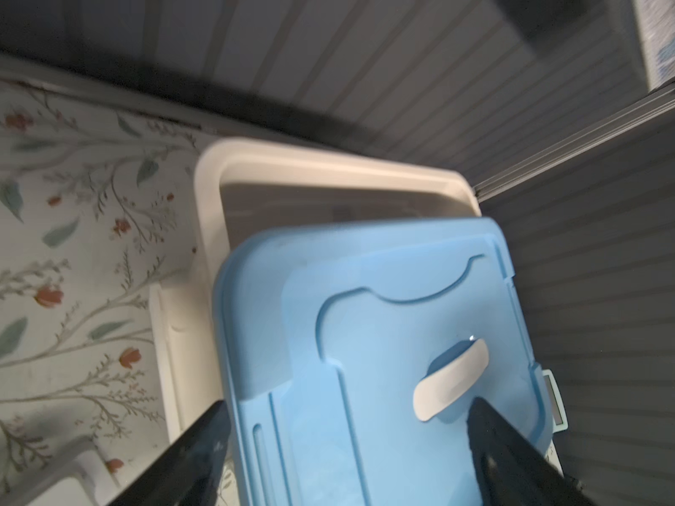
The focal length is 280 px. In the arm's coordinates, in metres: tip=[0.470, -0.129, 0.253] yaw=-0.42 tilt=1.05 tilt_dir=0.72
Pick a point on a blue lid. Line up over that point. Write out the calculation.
Blue lid: at (349, 308)
Spot straight below the gripper: (277, 412)
Offset right in the image ≈ 0.037 m
Offset up in the image ≈ 0.050 m
Image right, in the arm's axes = (cos(yaw), sin(yaw)) = (cos(-0.42), sin(-0.42)) = (0.913, -0.408)
Image up, in the arm's axes = (-sin(yaw), cos(yaw)) = (0.408, 0.913)
Move = offset right × image right + offset up × image up = 0.037 × (0.913, -0.408) + 0.050 × (0.408, 0.913) = (0.054, 0.031) m
Target = tip + move = (0.470, -0.129) + (0.054, 0.031) = (0.524, -0.098) m
Length of the move = √(0.054² + 0.031²) = 0.062 m
Lined up before moving (within 0.02 m)? 0.062 ≥ 0.02, so no
